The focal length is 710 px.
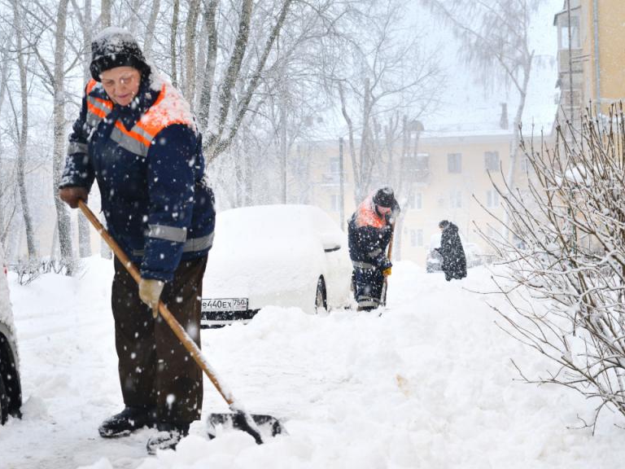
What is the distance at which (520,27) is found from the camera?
3180 cm

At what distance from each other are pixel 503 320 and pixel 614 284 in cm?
409

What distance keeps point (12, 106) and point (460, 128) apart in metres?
35.6

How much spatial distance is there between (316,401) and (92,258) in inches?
648

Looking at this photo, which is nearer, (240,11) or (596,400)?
(596,400)

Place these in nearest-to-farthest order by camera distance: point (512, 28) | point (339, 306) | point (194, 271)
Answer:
point (194, 271) < point (339, 306) < point (512, 28)

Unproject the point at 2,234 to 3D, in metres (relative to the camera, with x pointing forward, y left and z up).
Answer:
(14.61, 6.44, 0.01)

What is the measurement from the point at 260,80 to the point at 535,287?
12509 millimetres

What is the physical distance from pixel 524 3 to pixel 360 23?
17431mm

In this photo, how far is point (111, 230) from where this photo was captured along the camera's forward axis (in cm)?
364

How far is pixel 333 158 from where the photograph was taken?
5328cm

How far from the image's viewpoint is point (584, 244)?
4.00 m

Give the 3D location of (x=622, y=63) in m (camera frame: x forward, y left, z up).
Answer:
(18.00, -7.67, 4.25)

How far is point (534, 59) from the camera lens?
33.4m

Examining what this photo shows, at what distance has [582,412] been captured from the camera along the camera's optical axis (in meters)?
3.89

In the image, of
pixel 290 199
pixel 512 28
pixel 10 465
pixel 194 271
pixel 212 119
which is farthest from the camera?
pixel 290 199

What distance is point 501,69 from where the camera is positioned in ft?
110

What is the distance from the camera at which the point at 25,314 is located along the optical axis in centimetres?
976

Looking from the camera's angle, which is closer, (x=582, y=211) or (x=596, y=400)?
(x=582, y=211)

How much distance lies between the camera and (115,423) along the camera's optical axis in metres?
3.51

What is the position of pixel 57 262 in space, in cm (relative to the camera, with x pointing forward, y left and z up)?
(1829, 661, -73)

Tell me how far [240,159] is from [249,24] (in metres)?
8.86

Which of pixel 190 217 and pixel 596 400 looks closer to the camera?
pixel 190 217
